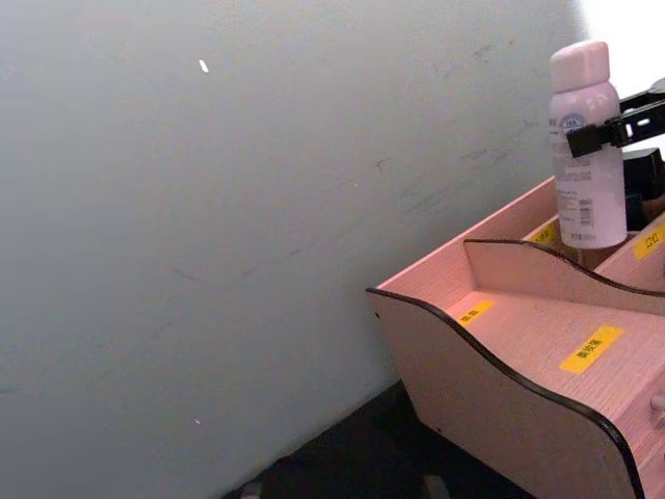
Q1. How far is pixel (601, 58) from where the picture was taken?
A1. 31.6 cm

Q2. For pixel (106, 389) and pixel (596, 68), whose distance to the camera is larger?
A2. pixel (106, 389)

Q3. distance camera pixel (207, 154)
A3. 41.0 cm

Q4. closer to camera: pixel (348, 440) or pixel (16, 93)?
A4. pixel (16, 93)

